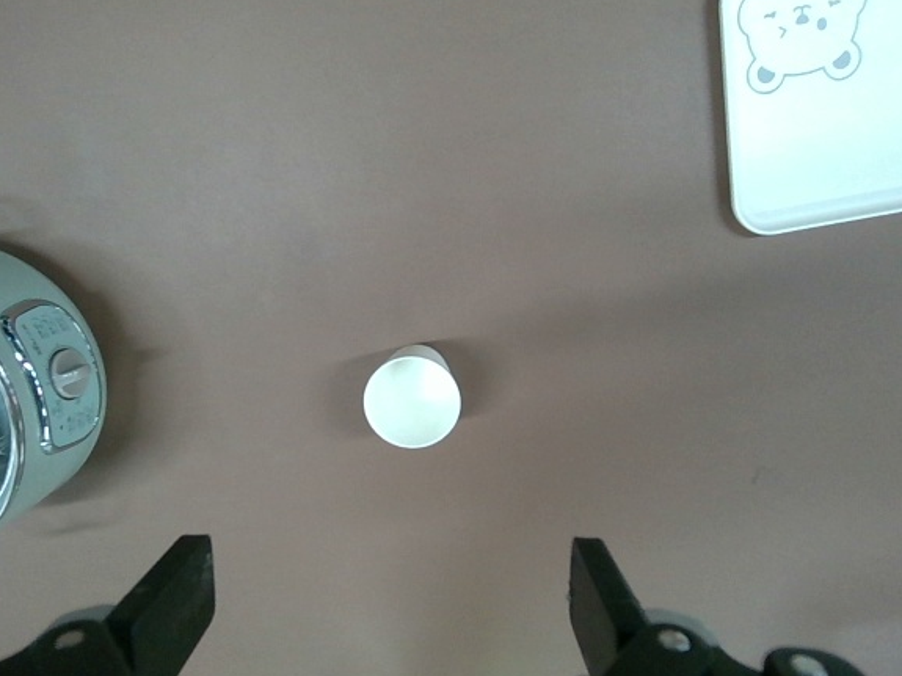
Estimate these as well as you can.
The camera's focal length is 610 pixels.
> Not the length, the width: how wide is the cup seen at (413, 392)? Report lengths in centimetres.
7.9 cm
